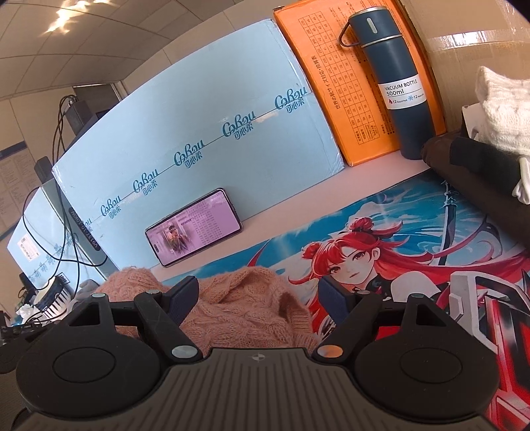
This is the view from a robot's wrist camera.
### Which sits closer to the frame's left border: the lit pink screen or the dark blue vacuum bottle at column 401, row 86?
the lit pink screen

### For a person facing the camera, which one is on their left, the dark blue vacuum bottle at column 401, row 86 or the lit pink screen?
the dark blue vacuum bottle

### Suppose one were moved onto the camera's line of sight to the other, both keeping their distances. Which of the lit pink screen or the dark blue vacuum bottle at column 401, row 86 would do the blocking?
the dark blue vacuum bottle

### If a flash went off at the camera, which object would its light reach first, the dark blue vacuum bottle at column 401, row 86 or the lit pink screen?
the dark blue vacuum bottle

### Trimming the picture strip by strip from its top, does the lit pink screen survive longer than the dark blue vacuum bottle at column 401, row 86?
yes

